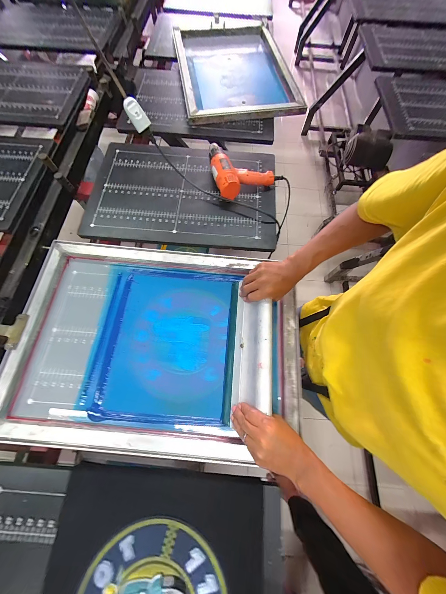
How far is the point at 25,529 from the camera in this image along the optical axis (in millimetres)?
368

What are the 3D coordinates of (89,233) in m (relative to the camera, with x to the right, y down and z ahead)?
(-0.408, -0.194, 0.593)

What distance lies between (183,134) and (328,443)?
185.8cm

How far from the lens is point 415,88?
0.91 metres

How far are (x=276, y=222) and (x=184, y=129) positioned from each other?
1.760ft

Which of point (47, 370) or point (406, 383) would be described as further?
point (47, 370)

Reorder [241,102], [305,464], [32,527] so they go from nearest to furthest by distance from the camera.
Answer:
[305,464]
[32,527]
[241,102]

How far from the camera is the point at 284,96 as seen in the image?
0.90 meters

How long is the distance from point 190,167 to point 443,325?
30.44 inches

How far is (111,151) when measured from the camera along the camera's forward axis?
0.68 m

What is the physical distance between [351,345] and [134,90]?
1.24m

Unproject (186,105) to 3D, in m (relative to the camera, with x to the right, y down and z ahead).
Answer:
(-0.151, -0.800, 0.814)

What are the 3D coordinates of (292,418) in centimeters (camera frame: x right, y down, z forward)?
(14.8, 25.9, 41.7)

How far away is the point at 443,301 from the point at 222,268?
424mm

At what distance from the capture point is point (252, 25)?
3.254 ft

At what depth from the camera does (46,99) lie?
0.82 meters

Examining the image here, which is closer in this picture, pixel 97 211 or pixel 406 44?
pixel 97 211

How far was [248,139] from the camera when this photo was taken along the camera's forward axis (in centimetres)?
75.9

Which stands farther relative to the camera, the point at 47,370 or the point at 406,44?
the point at 406,44

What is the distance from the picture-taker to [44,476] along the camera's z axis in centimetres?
39.9

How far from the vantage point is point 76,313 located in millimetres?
504

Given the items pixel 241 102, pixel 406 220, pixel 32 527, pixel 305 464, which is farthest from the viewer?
pixel 241 102

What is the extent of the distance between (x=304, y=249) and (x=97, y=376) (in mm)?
542
